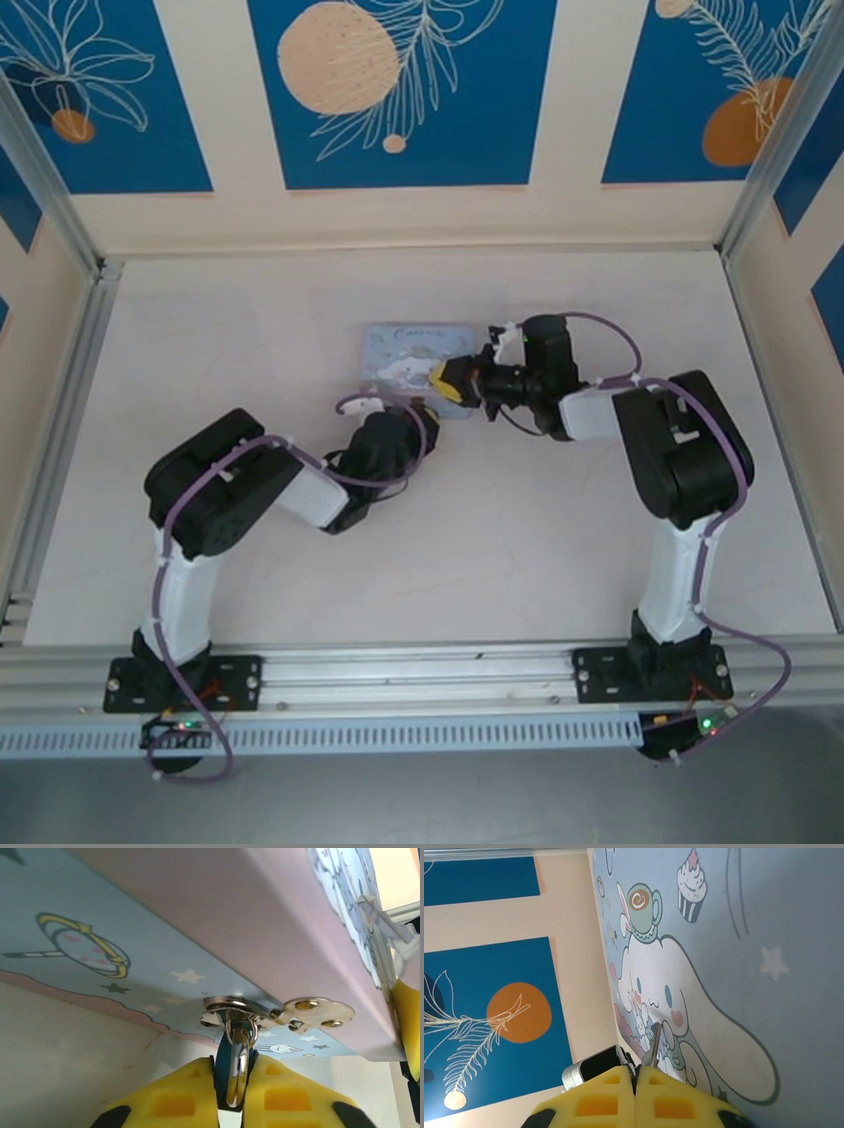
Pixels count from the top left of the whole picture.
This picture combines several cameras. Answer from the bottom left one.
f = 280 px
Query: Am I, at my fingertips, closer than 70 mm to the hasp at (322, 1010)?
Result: Yes.
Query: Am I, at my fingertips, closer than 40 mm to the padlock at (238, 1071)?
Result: Yes.
